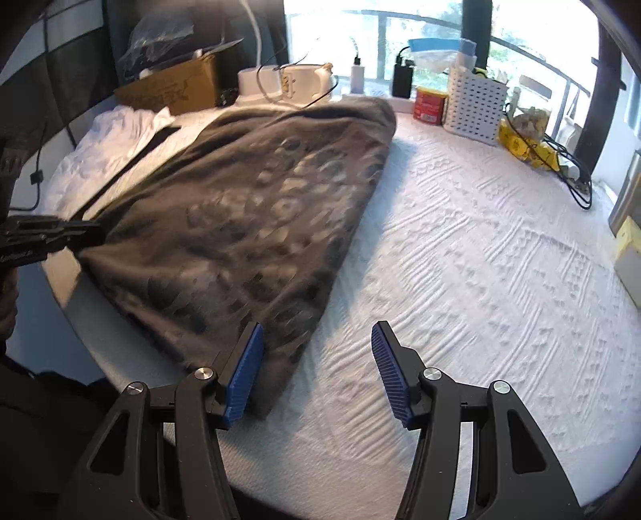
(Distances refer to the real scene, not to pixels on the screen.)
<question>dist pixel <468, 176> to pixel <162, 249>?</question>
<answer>12.6 in</answer>
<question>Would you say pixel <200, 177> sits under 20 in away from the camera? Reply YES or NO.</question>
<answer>YES</answer>
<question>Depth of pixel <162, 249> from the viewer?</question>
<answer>6.3 in</answer>
